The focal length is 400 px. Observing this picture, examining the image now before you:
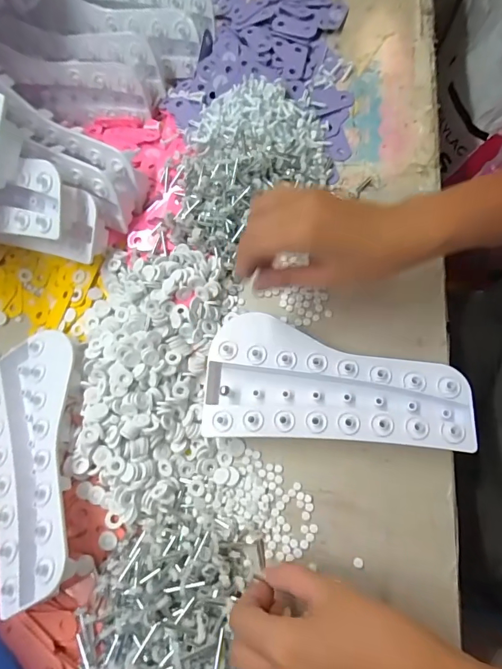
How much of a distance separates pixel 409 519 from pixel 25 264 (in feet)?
1.60

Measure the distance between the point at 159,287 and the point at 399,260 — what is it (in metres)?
0.23

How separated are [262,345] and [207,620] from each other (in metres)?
0.23

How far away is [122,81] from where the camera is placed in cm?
45.7

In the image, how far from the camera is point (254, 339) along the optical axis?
376 millimetres

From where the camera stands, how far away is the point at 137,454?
1.207ft

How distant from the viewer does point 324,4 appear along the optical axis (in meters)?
0.53

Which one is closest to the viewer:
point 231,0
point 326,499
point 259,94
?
point 326,499

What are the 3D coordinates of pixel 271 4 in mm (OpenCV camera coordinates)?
(28, -446, 531)

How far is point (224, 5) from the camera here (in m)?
0.56

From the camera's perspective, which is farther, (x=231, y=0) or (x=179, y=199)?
(x=231, y=0)

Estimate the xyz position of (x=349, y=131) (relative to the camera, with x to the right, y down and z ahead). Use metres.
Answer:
(0.116, -0.240, 0.468)

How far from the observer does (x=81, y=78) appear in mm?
456

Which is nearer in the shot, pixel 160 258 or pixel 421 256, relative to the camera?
pixel 421 256

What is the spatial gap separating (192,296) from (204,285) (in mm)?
16

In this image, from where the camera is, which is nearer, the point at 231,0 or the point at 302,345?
the point at 302,345

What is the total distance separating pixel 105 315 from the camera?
414 mm

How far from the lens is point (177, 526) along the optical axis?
36.2cm

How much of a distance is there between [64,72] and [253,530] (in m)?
0.53

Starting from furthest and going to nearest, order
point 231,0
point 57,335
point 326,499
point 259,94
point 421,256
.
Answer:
point 231,0
point 259,94
point 57,335
point 326,499
point 421,256

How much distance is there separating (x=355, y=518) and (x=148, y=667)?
195 mm

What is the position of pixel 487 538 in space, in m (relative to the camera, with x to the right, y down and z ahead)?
(0.235, 0.202, 0.403)

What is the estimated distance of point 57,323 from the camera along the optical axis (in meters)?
0.43
